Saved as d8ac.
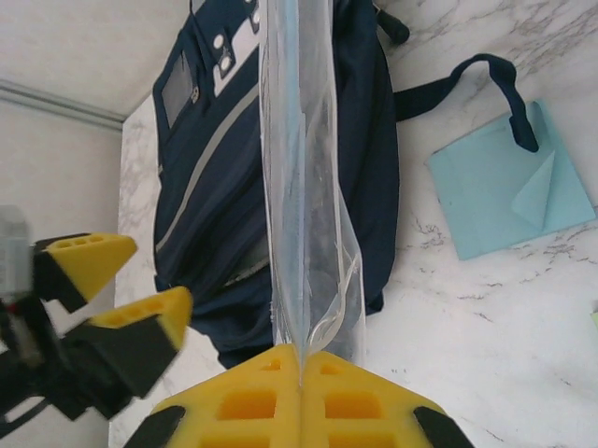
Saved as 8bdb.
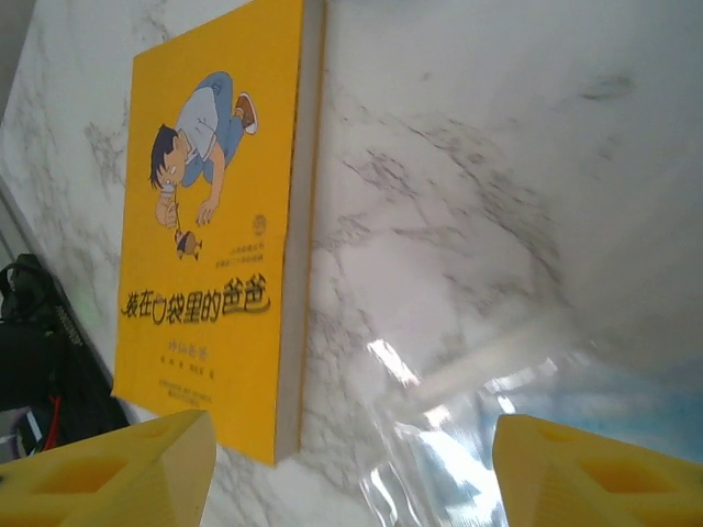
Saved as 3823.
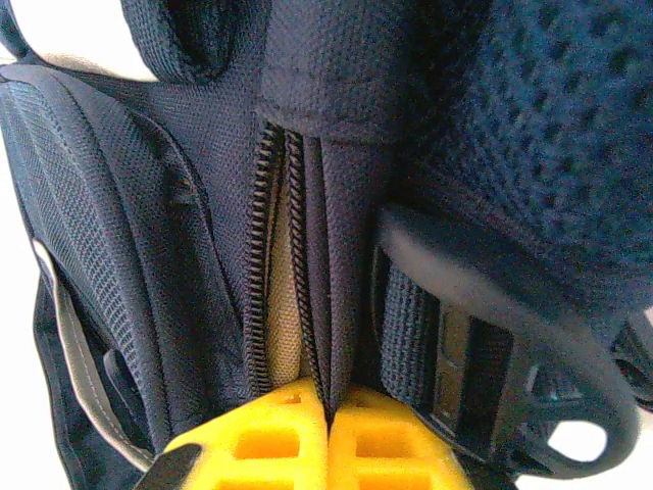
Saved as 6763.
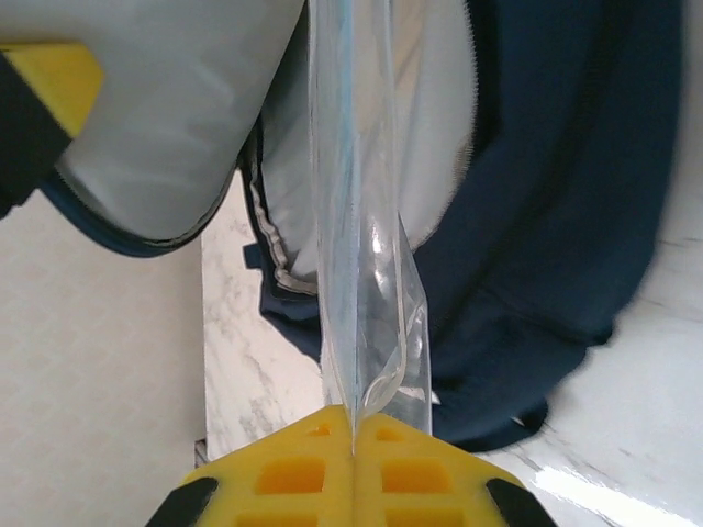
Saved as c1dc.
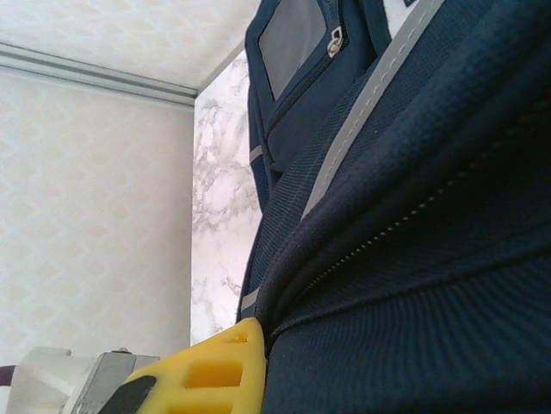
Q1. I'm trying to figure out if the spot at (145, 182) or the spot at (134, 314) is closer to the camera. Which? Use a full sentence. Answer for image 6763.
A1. Comparing the spot at (145, 182) and the spot at (134, 314), the smaller distance from the camera belongs to the spot at (145, 182).

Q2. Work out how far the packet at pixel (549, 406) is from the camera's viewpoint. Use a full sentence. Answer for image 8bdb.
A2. The packet at pixel (549, 406) has a depth from the camera of 13.9 cm.

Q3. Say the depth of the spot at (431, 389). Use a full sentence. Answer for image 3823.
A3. The scene depth at the spot at (431, 389) is 7.2 cm.

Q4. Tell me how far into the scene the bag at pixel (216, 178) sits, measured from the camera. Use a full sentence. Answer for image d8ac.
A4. The estimated depth of the bag at pixel (216, 178) from the camera is 28.1 cm.

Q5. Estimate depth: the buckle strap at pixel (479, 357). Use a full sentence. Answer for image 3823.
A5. By my estimate, the buckle strap at pixel (479, 357) is 6.4 cm from the camera.

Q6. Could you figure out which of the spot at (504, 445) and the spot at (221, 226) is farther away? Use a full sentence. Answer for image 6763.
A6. Between the spot at (504, 445) and the spot at (221, 226), the greater distance from the camera belongs to the spot at (221, 226).

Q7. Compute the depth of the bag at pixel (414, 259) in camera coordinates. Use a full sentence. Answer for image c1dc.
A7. The distance between the lens and the bag at pixel (414, 259) is 6.4 cm.

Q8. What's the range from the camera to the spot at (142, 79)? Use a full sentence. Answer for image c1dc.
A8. The spot at (142, 79) is at a depth of 62.3 cm.

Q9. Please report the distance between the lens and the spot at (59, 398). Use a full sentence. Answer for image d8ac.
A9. Measured from the camera, the spot at (59, 398) is 21.3 cm away.

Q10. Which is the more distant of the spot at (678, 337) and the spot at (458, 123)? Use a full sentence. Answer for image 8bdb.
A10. Of the spot at (678, 337) and the spot at (458, 123), the one with the larger depth is the spot at (458, 123).

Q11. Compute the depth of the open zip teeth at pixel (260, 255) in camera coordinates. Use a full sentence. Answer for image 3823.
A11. The camera's distance to the open zip teeth at pixel (260, 255) comes out to 8.2 cm.

